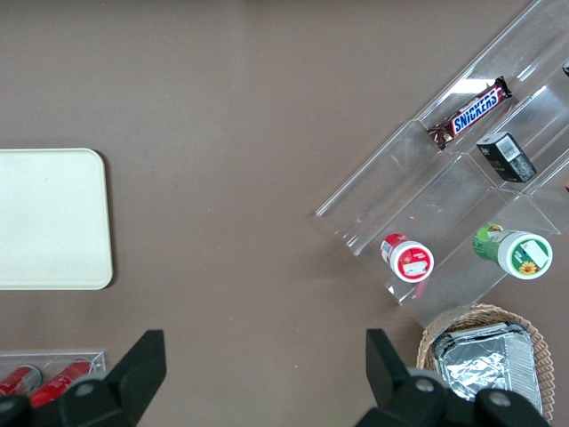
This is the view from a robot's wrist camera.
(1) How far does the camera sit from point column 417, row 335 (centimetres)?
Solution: Roughly 64.0 centimetres from the viewpoint.
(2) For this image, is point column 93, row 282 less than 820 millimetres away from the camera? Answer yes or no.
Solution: yes
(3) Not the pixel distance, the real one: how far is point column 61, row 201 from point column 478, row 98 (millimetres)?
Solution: It's about 699 millimetres.
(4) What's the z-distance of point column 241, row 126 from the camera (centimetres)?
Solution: Close to 59.3 centimetres.
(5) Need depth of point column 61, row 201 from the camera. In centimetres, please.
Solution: Maybe 62.1 centimetres.
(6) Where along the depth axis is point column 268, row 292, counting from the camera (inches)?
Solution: Roughly 24.8 inches.
